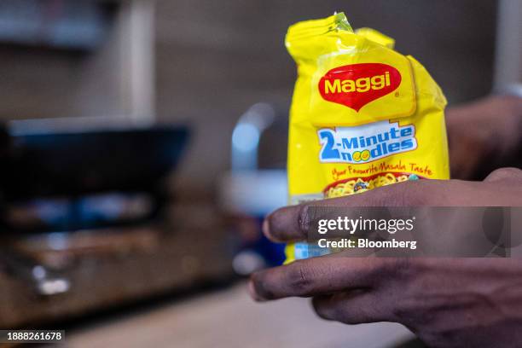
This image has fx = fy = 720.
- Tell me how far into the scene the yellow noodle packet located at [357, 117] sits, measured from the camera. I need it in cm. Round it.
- ~36 centimetres
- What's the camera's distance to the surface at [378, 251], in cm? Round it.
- ~34 centimetres
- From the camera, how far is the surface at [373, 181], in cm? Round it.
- ~36 centimetres
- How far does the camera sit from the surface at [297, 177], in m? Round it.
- ~0.39 metres
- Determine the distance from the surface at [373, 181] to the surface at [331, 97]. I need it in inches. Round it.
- ~2 inches
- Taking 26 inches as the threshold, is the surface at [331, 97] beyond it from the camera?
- Nope
